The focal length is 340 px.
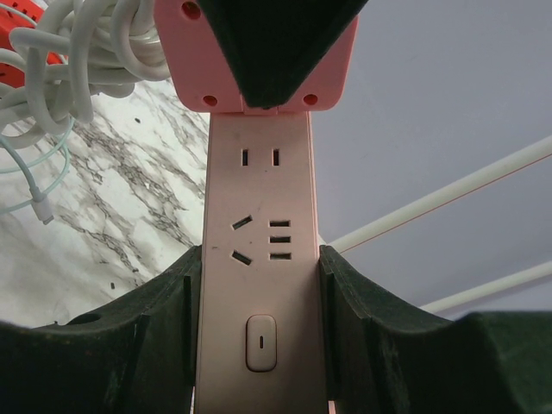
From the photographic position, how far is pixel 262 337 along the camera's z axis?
4.45 inches

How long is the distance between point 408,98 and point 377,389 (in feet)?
2.020

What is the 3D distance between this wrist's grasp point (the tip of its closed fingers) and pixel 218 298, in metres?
0.036

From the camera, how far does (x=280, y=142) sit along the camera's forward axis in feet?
0.464

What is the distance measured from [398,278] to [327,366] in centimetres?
75.6

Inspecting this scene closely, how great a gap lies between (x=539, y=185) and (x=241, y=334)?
749 millimetres

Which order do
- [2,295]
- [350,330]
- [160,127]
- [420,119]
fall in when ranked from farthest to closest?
[420,119], [160,127], [2,295], [350,330]

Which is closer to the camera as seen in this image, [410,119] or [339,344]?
[339,344]

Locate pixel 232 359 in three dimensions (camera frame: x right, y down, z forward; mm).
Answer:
(-15, 49, 110)

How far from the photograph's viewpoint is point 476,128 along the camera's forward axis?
60.5cm

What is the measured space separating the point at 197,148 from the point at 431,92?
1.345 feet

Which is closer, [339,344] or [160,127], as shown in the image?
[339,344]

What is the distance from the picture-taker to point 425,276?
0.794 metres

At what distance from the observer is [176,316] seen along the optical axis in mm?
90

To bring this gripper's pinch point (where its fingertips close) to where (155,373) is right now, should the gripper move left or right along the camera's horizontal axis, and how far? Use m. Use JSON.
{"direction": "left", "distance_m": 0.021}

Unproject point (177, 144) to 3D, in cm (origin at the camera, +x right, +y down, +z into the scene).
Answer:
(-13.6, -8.7, 45.6)

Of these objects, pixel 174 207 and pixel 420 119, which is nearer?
pixel 174 207

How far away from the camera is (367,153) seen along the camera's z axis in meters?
0.655

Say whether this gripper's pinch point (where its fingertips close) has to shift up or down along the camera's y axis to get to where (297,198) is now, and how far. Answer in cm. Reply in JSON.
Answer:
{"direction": "up", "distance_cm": 2.4}

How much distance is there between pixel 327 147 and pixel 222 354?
22.96 inches

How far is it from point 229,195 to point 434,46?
0.559 meters

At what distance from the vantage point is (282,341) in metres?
0.113

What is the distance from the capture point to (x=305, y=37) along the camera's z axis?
81 millimetres

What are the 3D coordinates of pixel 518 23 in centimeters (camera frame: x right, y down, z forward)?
(36.9, -28.4, 51.4)

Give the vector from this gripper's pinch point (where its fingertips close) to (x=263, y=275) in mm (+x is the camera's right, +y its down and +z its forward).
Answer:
(1, 4, -27)

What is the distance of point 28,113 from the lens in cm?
17.9

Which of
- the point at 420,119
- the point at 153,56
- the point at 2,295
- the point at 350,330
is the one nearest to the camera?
the point at 350,330
